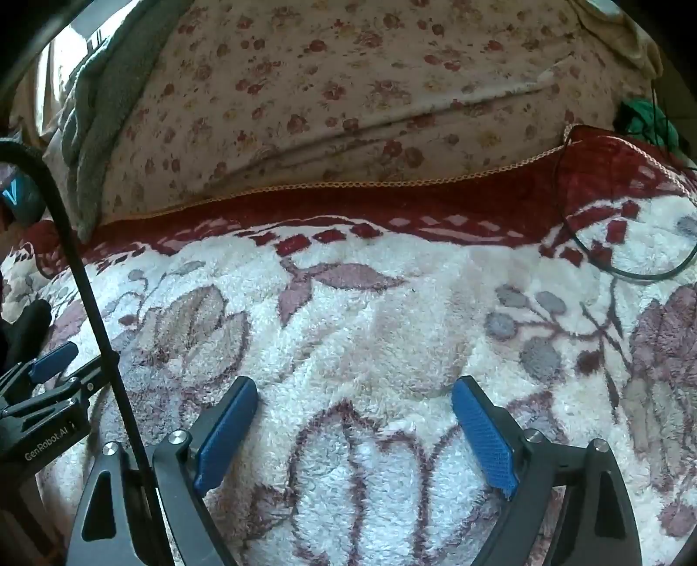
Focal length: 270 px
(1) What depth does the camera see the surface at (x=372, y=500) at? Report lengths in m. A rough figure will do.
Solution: It's 0.08 m away.
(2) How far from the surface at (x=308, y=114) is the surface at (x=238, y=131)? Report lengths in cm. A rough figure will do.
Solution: The distance is about 10 cm.
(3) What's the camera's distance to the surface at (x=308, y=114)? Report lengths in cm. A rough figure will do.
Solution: Roughly 26 cm.
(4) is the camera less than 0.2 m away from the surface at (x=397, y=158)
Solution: no
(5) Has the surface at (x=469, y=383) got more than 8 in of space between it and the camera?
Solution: no
